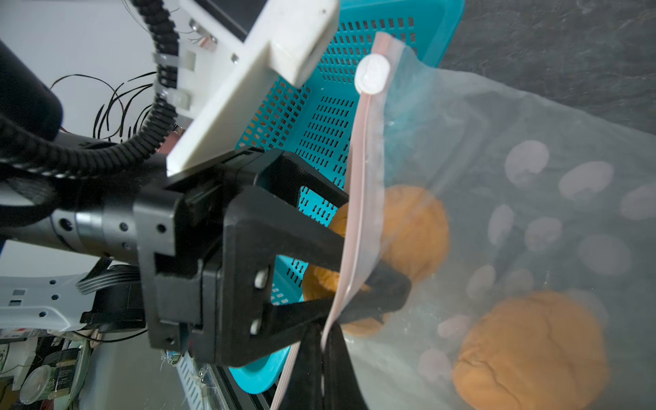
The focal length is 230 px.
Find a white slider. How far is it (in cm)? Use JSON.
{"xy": [373, 74], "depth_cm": 9.9}
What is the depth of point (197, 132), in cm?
8.8
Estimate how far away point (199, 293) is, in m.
0.08
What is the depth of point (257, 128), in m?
0.35
